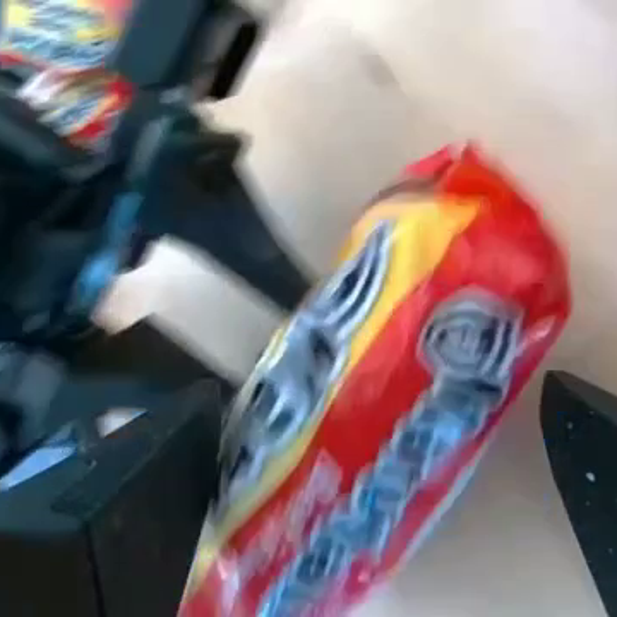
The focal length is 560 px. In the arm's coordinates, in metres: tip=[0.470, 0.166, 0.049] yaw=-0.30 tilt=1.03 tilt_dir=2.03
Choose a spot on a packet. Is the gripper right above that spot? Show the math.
Packet: at (395, 377)
Spot straight below the gripper: (375, 404)
Error right in the image ≈ 0.016 m
Error up in the image ≈ 0.002 m
Image right, in the arm's axes = (cos(yaw), sin(yaw)) = (cos(-0.30), sin(-0.30)) = (0.955, -0.296)
Image up, in the arm's axes = (-sin(yaw), cos(yaw)) = (0.296, 0.955)
Move = error right × image right + error up × image up = 0.016 × (0.955, -0.296) + 0.002 × (0.296, 0.955) = (0.016, -0.003) m
Goal = tip + move = (0.470, 0.166) + (0.016, -0.003) = (0.486, 0.163) m
Length of the move = √(0.016² + (-0.003)²) = 0.016 m
Lined up (within 0.02 m)? 0.016 < 0.02, so yes
